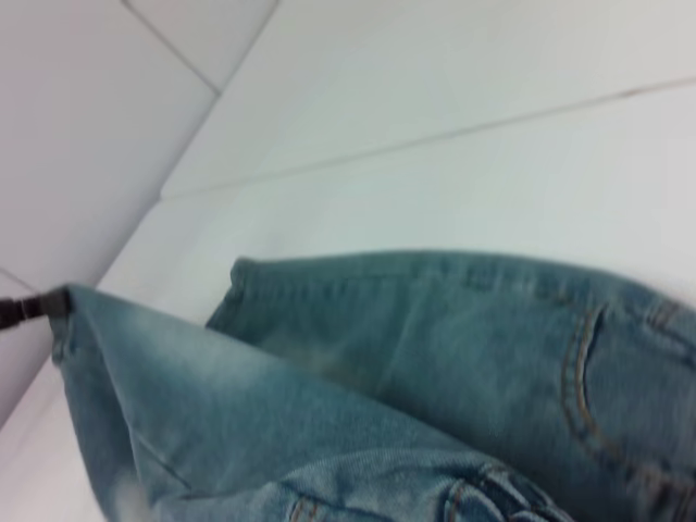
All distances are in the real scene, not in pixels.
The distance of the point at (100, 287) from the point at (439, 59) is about 565 mm.
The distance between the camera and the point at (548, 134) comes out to 447 mm.
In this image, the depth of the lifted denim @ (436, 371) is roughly 371 mm.
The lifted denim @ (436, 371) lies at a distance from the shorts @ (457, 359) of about 14 mm.
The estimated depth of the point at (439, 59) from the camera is 623 mm.
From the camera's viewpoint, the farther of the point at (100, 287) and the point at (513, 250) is the point at (100, 287).
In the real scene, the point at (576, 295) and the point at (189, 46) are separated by 817 mm, point to point.
